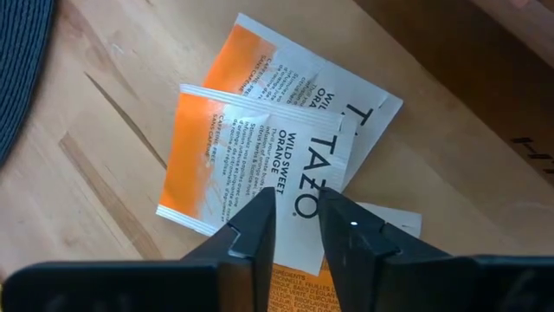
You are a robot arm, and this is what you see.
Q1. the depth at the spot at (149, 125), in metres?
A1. Approx. 0.148 m

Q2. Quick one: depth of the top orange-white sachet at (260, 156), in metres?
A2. Approx. 0.120 m

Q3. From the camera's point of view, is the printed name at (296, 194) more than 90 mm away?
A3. Yes

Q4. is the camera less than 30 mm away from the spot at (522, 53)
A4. No

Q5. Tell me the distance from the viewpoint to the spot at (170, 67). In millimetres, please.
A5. Approx. 145 mm

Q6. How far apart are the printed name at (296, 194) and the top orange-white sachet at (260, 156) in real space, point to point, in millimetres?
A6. Approx. 22 mm

